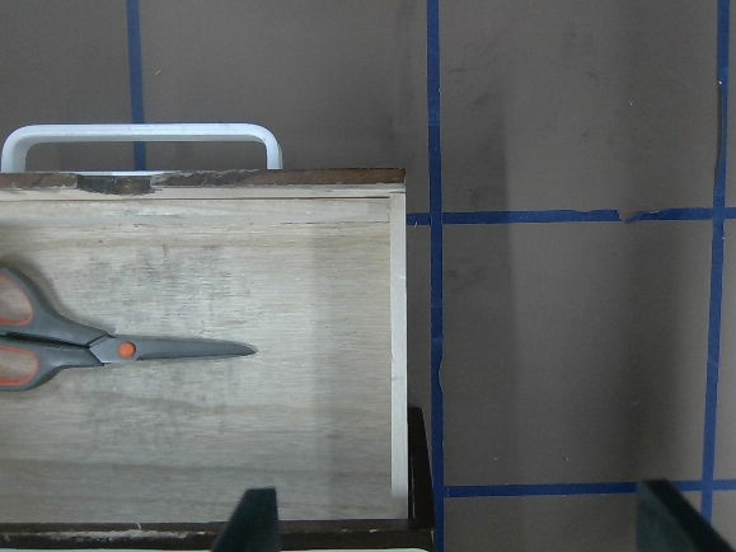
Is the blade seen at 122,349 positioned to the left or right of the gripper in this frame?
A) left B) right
A
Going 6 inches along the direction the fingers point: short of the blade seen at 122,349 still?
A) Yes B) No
A
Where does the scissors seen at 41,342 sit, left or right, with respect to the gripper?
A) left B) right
A
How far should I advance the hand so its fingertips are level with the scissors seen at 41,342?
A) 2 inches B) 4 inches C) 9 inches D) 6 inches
C
